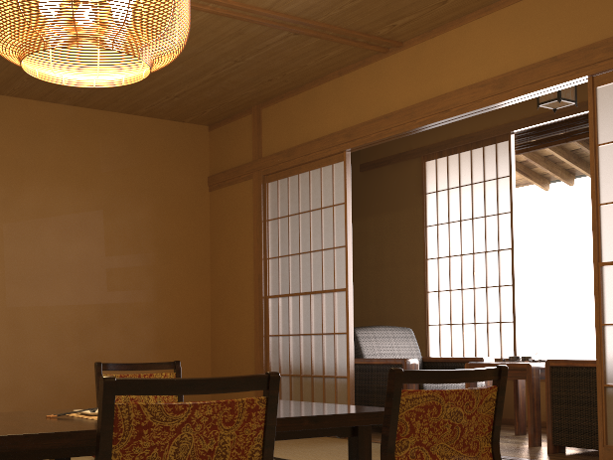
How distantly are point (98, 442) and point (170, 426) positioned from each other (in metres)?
0.18

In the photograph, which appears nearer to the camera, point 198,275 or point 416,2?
point 416,2

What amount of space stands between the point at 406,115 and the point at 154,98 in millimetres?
2128

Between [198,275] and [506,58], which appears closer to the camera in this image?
[506,58]

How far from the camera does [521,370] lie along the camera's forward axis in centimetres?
543

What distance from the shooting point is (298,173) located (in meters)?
6.51

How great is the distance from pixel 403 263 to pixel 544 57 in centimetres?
345

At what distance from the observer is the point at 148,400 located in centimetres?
459

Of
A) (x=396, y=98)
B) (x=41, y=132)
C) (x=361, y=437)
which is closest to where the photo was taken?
(x=361, y=437)

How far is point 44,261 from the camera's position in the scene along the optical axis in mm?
6536

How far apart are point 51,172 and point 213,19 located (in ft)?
7.19

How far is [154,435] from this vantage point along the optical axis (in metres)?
2.08

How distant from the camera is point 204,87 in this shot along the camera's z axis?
6467 mm

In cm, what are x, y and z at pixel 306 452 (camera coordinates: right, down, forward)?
(0, 129, 503)

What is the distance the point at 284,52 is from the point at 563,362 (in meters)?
2.57

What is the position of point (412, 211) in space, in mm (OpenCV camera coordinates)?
(939, -162, 7927)

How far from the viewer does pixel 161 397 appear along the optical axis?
462 centimetres

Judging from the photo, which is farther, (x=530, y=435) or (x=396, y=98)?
(x=396, y=98)

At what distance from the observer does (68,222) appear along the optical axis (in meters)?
6.69

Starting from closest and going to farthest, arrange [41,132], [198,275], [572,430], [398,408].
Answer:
[398,408] → [572,430] → [41,132] → [198,275]

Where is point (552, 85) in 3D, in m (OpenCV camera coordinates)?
(1.26, -0.73, 4.69)

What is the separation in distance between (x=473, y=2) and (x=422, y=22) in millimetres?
365

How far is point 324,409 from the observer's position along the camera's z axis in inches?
139
